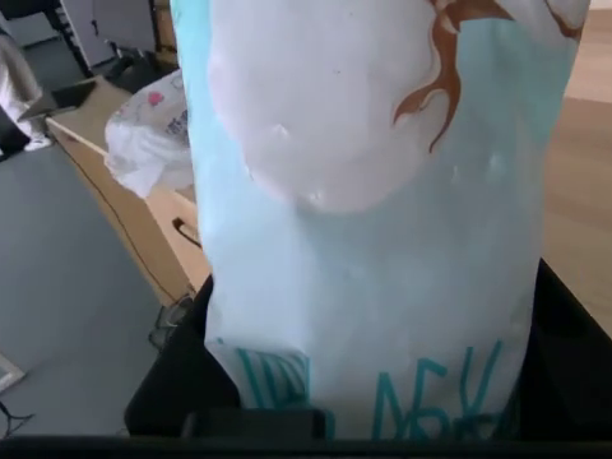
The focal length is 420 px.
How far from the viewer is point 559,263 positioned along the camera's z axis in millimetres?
369

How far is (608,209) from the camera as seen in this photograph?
405 mm

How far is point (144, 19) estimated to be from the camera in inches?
39.56

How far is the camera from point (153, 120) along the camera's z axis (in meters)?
0.788

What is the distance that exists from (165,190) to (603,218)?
1.891 feet

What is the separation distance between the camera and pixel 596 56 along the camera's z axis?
0.531 m

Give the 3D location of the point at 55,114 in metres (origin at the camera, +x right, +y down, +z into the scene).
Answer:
(-0.649, -0.301, 1.143)

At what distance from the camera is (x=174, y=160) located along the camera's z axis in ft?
2.055

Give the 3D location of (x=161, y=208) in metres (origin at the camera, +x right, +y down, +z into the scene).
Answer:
(-0.269, -0.039, 0.812)

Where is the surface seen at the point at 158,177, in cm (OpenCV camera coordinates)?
(-21.2, -7.5, 62.7)

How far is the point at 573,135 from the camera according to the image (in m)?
0.514

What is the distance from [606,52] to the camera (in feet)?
1.707

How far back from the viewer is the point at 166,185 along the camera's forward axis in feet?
2.096
